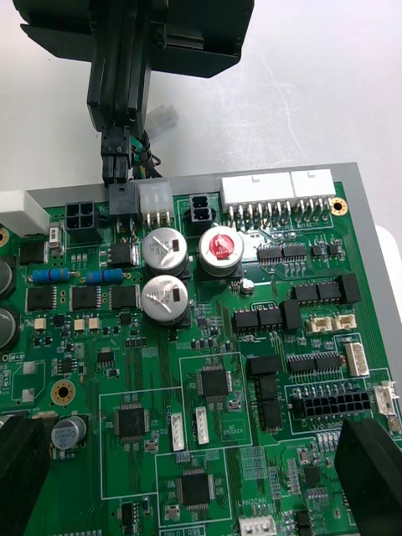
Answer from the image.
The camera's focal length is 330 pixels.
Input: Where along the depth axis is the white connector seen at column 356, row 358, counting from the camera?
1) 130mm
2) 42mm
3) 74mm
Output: 1
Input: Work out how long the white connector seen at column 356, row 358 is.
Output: 12mm
